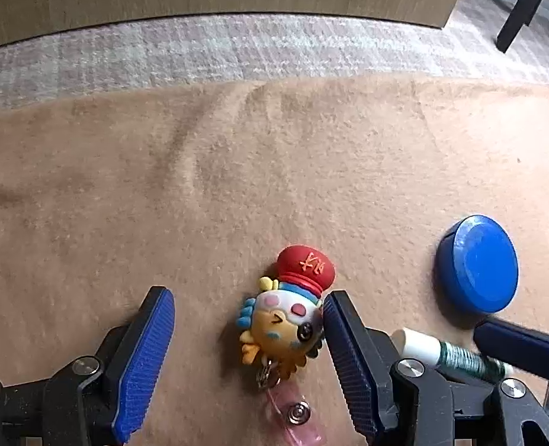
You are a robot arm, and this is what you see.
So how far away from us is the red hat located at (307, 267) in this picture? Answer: 130 mm, roughly.
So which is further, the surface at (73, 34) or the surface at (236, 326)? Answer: The surface at (73, 34) is the farther one.
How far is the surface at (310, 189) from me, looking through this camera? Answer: Roughly 157 mm.
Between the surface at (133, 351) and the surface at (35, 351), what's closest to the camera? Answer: Should be the surface at (133, 351).
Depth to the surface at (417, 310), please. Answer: I'd say 150 mm.
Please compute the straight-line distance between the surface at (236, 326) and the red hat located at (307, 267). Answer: Roughly 34 mm.
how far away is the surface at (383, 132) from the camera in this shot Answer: Roughly 179 mm from the viewpoint.
